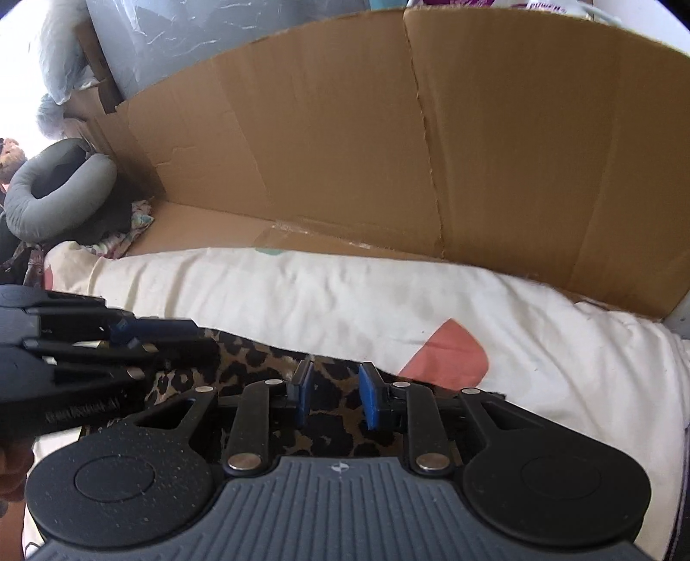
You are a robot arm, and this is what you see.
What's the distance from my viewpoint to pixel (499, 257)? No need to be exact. around 25 centimetres
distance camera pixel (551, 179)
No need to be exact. around 17 centimetres
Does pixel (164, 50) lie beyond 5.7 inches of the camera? yes
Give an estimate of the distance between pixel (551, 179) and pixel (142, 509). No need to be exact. around 24 centimetres
